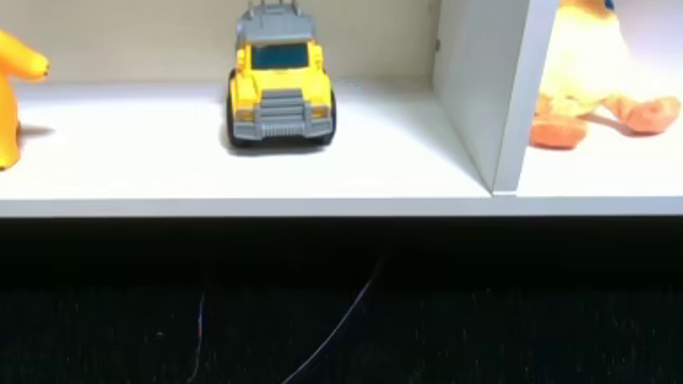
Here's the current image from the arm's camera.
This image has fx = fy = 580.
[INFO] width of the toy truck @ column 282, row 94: 2.1 inches
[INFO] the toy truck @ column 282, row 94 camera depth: 12.4 inches
